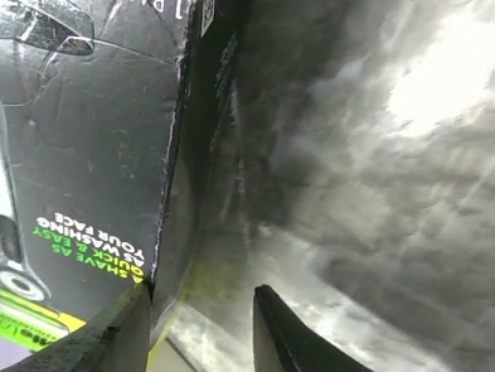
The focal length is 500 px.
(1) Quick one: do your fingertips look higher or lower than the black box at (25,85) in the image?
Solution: Lower
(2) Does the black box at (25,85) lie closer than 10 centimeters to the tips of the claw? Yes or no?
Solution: Yes
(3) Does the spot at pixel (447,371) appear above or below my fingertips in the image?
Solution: Below
